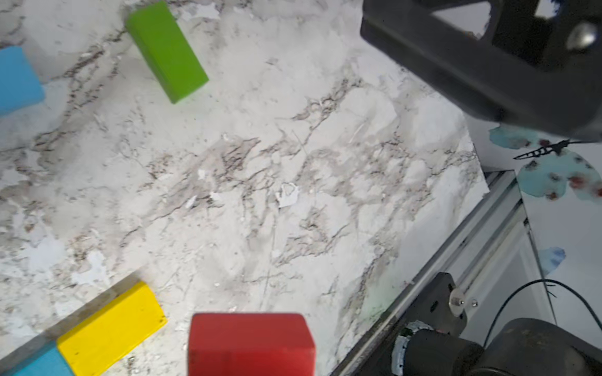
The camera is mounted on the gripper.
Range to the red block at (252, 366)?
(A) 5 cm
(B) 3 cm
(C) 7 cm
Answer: (C) 7 cm
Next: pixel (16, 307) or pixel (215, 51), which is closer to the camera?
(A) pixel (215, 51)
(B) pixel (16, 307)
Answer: (B) pixel (16, 307)
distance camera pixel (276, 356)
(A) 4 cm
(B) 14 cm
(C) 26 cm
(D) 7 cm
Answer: (D) 7 cm
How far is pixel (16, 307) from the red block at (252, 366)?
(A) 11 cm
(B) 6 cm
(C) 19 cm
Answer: (C) 19 cm
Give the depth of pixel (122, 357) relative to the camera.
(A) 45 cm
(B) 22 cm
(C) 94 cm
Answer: (B) 22 cm
